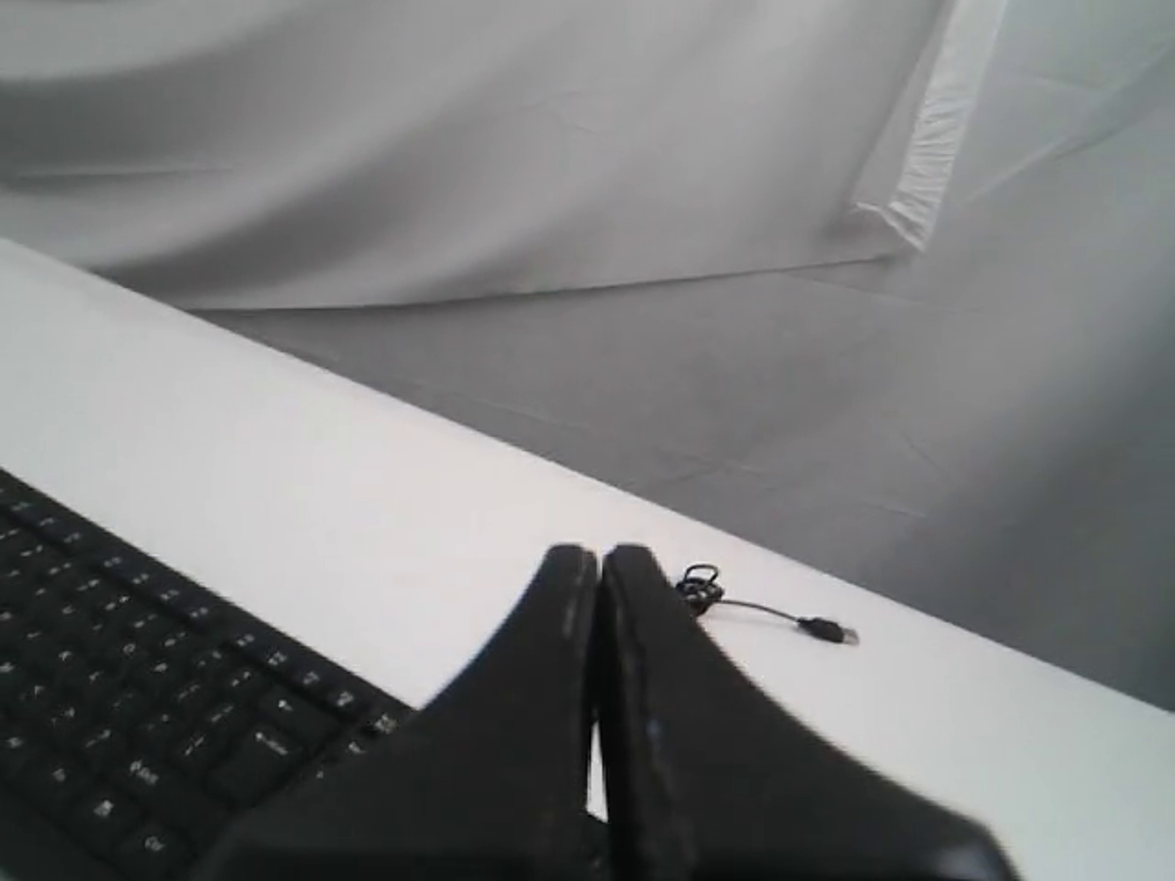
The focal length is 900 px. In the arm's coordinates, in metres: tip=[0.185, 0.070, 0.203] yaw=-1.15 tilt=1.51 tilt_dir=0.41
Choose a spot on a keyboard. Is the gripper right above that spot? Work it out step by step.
Keyboard: pixel (160, 711)
Where the gripper would land: below the picture
Gap right in the picture: about -0.119 m
Gap up in the picture: about 0.196 m
Picture right, in the arm's axes = (cos(yaw), sin(yaw)) = (cos(-1.15), sin(-1.15)) = (0.408, -0.913)
Picture up, in the arm's axes = (-sin(yaw), cos(yaw)) = (0.913, 0.408)
Move = gap right * picture right + gap up * picture up = -0.119 * (0.408, -0.913) + 0.196 * (0.913, 0.408) = (0.130, 0.189) m
Target = tip + move = (0.185, 0.070) + (0.130, 0.189) = (0.315, 0.259) m
Length of the move = sqrt(0.130^2 + 0.189^2) = 0.229 m
Lined up (within 0.02 m)? 0.229 >= 0.02, so no
